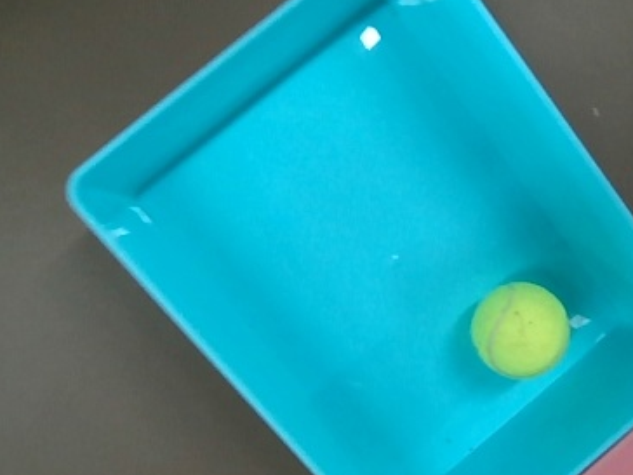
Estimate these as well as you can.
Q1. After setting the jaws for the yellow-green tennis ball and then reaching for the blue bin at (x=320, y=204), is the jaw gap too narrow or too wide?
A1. Too narrow

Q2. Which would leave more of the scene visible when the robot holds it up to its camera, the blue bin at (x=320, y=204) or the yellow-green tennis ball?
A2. The yellow-green tennis ball

